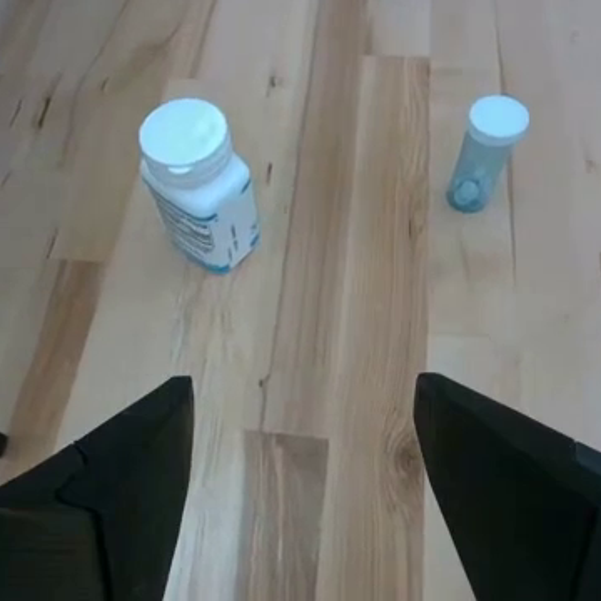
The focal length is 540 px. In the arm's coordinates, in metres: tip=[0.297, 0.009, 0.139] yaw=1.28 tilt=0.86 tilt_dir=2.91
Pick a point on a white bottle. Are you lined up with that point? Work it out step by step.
White bottle: at (199, 181)
Spot straight below the gripper: (304, 514)
Error right in the picture ≈ -0.039 m
Error up in the picture ≈ 0.126 m
Picture right, in the arm's axes = (cos(yaw), sin(yaw)) = (cos(1.28), sin(1.28)) = (0.287, 0.958)
Picture up, in the arm's axes = (-sin(yaw), cos(yaw)) = (-0.958, 0.287)
Move = error right * picture right + error up * picture up = -0.039 * (0.287, 0.958) + 0.126 * (-0.958, 0.287) = (-0.132, -0.001) m
Target = tip + move = (0.297, 0.009) + (-0.132, -0.001) = (0.165, 0.008) m
Distance to move = sqrt((-0.132)^2 + (-0.001)^2) = 0.132 m
Lined up (within 0.02 m)? 0.132 >= 0.02, so no
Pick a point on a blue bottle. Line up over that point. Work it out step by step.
Blue bottle: at (483, 151)
Spot straight below the gripper: (304, 514)
Error right in the picture ≈ 0.093 m
Error up in the picture ≈ 0.153 m
Picture right, in the arm's axes = (cos(yaw), sin(yaw)) = (cos(1.28), sin(1.28)) = (0.287, 0.958)
Picture up, in the arm's axes = (-sin(yaw), cos(yaw)) = (-0.958, 0.287)
Move = error right * picture right + error up * picture up = 0.093 * (0.287, 0.958) + 0.153 * (-0.958, 0.287) = (-0.120, 0.133) m
Target = tip + move = (0.297, 0.009) + (-0.120, 0.133) = (0.177, 0.142) m
Distance to move = sqrt((-0.120)^2 + 0.133^2) = 0.179 m
Lined up to begin with (within 0.02 m)? 0.179 >= 0.02, so no
